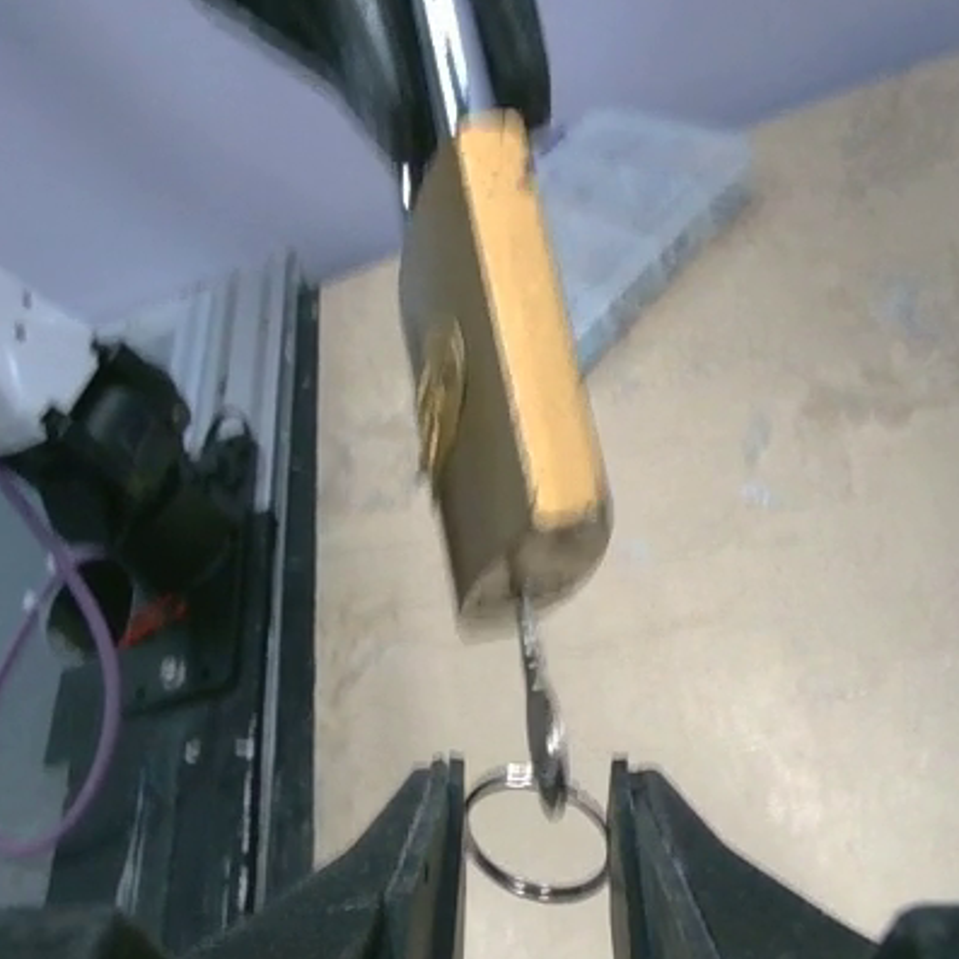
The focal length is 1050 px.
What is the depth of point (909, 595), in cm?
47.9
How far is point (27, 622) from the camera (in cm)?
64.4
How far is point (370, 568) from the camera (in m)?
0.60
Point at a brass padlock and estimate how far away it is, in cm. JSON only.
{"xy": [506, 419], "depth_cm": 11.7}
